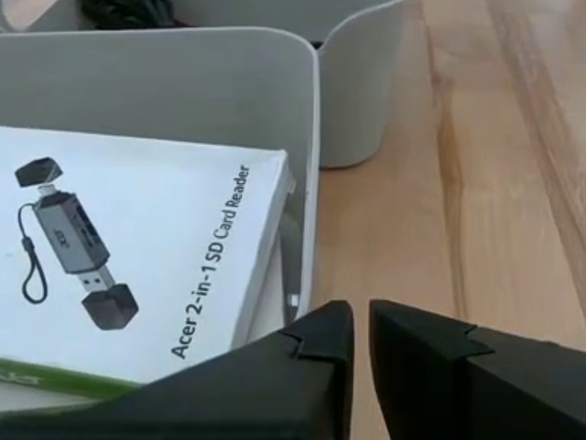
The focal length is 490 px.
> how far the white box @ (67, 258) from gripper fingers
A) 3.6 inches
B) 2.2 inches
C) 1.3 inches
A
